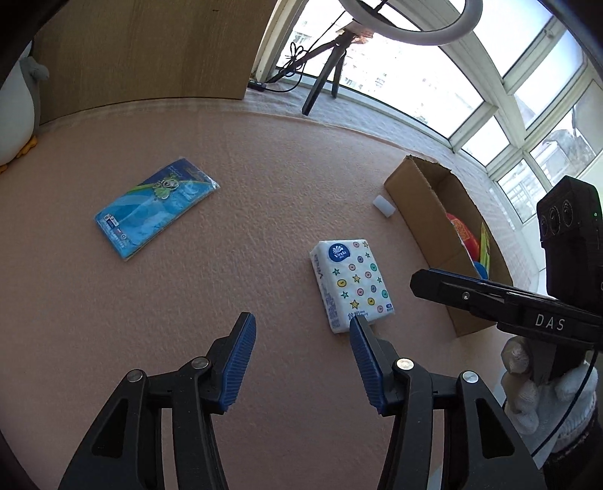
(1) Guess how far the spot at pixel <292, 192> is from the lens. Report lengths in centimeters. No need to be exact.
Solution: 24 centimeters from the camera.
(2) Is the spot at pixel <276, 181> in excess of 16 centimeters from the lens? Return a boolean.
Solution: true
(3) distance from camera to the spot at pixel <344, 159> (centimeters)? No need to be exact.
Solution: The depth is 32 centimeters.
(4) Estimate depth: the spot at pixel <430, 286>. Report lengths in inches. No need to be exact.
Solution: Roughly 5 inches.
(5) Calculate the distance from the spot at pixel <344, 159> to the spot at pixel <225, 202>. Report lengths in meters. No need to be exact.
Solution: Approximately 0.21 meters.
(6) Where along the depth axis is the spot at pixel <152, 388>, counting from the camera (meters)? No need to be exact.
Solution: 0.06 meters.
